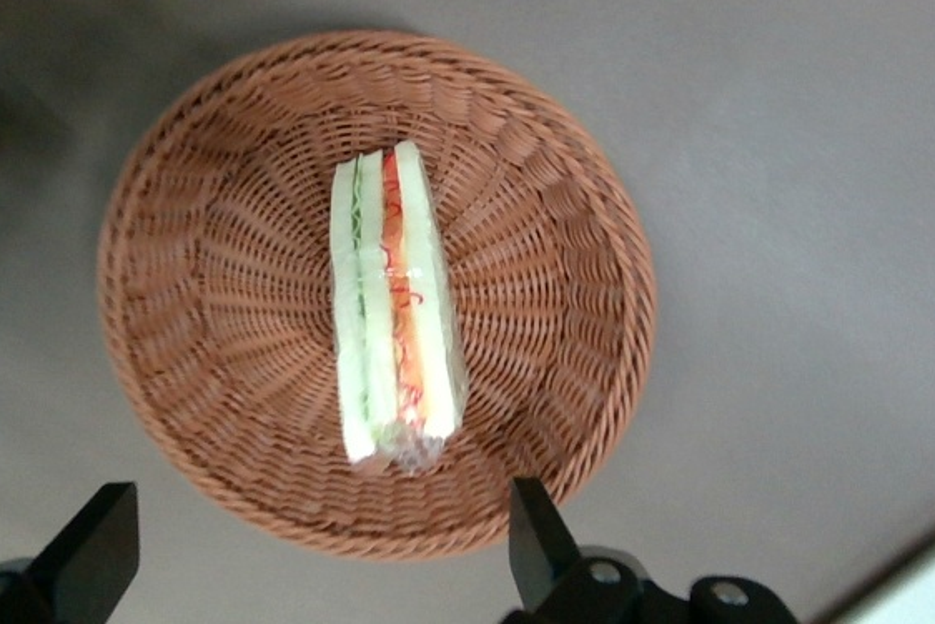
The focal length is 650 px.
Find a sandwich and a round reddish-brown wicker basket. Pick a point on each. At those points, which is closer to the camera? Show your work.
Sandwich: pixel (395, 308), depth ~ 28.3 cm
Round reddish-brown wicker basket: pixel (203, 325), depth ~ 39.6 cm
Comparison: 28.3 < 39.6
Closer to the camera: sandwich
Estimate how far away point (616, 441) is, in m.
0.336
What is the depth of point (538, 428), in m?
0.372
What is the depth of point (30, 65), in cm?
37.5
